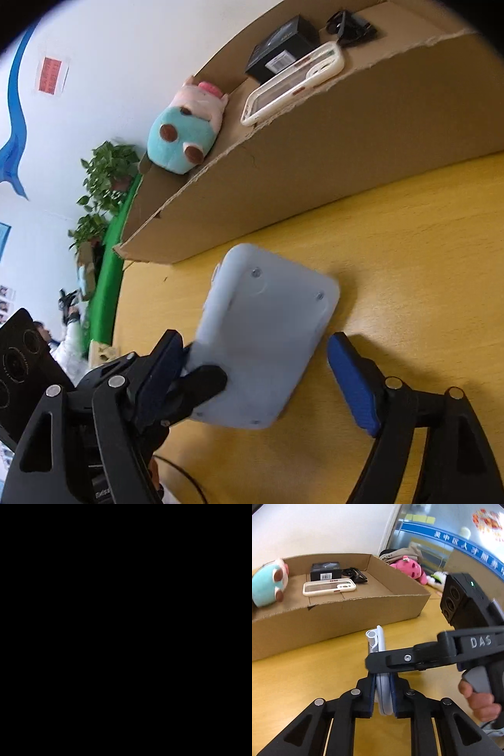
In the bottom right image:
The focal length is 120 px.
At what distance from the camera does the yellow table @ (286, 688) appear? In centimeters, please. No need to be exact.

roughly 11 centimeters

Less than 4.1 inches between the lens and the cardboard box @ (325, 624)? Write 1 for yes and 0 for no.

0

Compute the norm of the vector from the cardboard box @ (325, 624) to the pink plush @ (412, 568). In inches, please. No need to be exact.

roughly 21 inches

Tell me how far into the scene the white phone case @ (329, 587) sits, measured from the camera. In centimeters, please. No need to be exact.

roughly 31 centimeters

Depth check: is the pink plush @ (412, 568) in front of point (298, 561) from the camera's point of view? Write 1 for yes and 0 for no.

0

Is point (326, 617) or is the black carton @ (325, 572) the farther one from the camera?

the black carton @ (325, 572)

